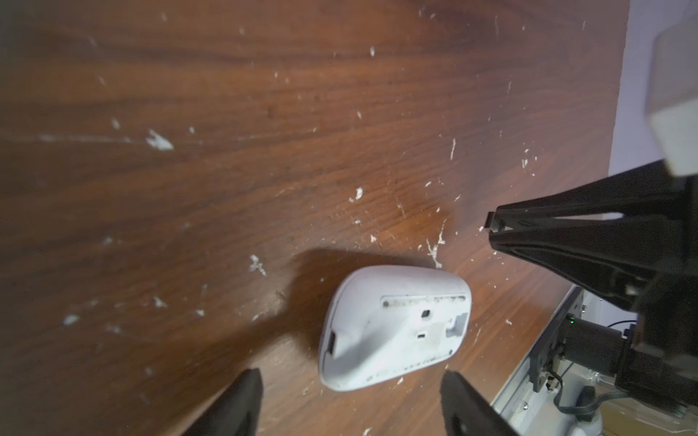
> sideways move needed to align with the upturned mouse?
A) right by 2.3 centimetres B) left by 2.3 centimetres
A
> Does the TCP fall short of the upturned mouse after 5 centimetres along its heading?
A) Yes B) No
B
